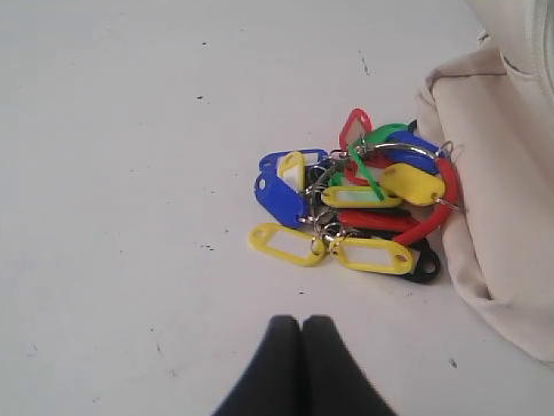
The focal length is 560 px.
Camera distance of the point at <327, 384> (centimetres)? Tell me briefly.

About 8.7 centimetres.

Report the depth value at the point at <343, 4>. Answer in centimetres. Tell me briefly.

Approximately 55.6 centimetres.

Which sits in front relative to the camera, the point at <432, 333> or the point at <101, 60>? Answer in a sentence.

The point at <432, 333> is nearer the lens.

